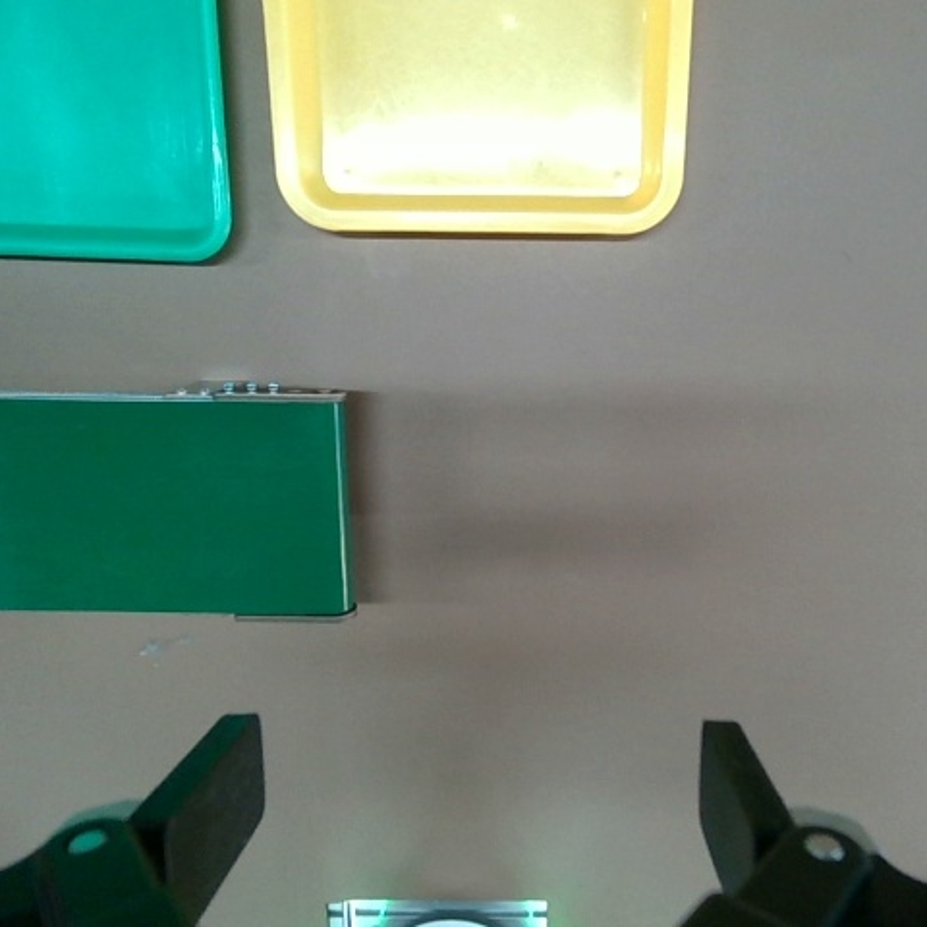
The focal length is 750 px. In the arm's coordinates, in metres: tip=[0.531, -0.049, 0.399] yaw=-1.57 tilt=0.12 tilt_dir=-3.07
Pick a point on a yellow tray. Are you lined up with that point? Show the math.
Yellow tray: pixel (491, 116)
Going straight down, the gripper lands at: (512, 423)
Error right in the picture: about -0.010 m
Error up in the picture: about 0.210 m
Picture right, in the arm's axes = (cos(yaw), sin(yaw)) = (cos(-1.57), sin(-1.57)) = (0.001, -1.000)
Picture up, in the arm's axes = (-sin(yaw), cos(yaw)) = (1.000, 0.001)
Move = error right * picture right + error up * picture up = -0.010 * (0.001, -1.000) + 0.210 * (1.000, 0.001) = (0.210, 0.010) m
Target = tip + move = (0.531, -0.049) + (0.210, 0.010) = (0.741, -0.039) m
Distance to move = sqrt(0.210^2 + 0.010^2) = 0.210 m
Lined up (within 0.02 m)? 0.210 >= 0.02, so no
